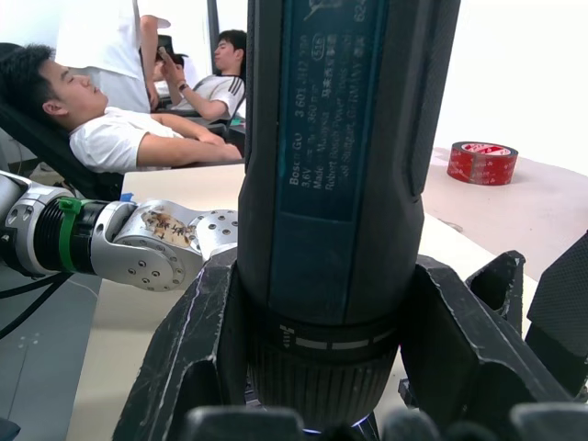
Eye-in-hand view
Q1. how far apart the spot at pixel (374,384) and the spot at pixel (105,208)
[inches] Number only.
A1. 10.4

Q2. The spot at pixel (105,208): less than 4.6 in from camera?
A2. Nope.

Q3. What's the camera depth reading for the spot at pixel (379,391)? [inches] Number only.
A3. 3.4

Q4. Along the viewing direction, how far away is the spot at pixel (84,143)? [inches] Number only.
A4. 39.4

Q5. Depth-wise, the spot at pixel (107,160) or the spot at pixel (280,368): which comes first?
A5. spot at pixel (280,368)

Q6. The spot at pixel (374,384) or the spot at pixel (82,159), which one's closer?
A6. spot at pixel (374,384)

